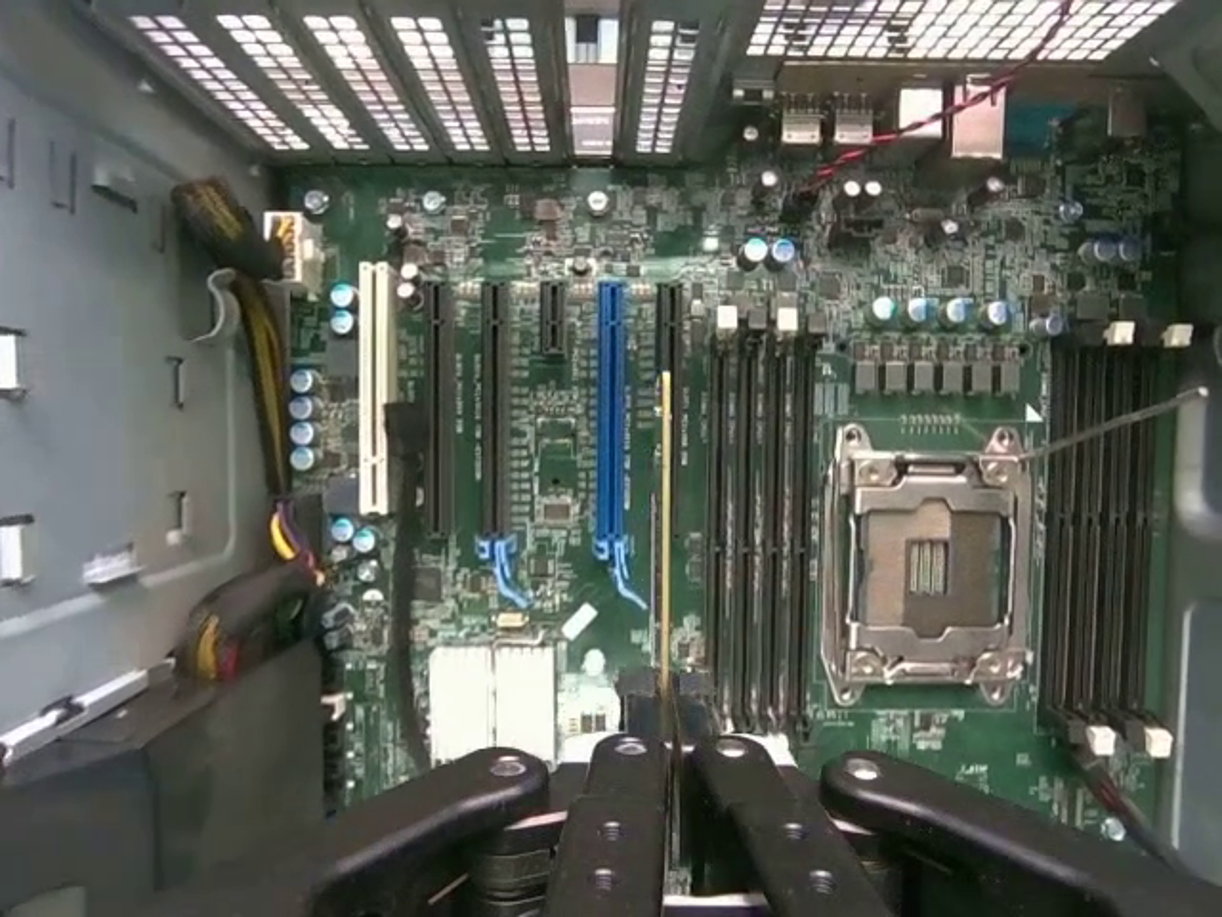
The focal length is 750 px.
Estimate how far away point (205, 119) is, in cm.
22.4
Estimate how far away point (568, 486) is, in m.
0.273
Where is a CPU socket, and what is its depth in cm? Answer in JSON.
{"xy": [927, 530], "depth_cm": 27.2}
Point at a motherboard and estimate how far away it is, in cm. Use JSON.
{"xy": [863, 342], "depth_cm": 27.0}
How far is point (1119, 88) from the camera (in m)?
0.244
